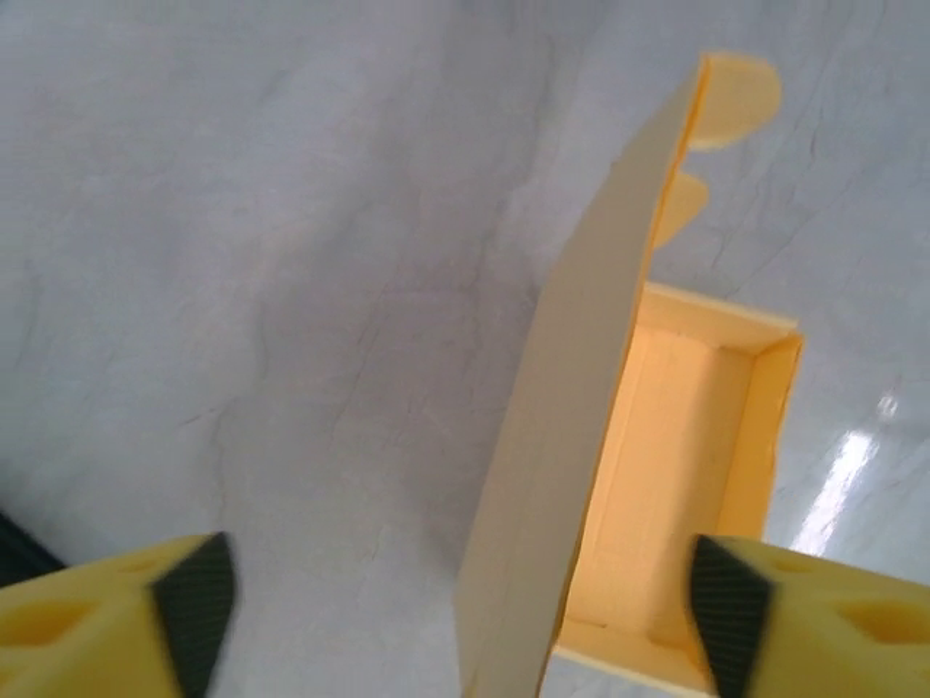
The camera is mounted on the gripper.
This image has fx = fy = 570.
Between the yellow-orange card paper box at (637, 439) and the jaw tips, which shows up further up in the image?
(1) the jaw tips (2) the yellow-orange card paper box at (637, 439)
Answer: 2
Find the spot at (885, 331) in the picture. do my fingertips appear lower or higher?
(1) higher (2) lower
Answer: 2
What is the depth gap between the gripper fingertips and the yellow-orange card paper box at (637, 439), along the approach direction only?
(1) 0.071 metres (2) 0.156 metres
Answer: 2
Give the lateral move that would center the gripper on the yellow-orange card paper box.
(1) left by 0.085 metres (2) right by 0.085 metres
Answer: 2
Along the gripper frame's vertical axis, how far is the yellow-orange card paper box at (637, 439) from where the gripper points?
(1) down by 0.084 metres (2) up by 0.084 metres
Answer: 1
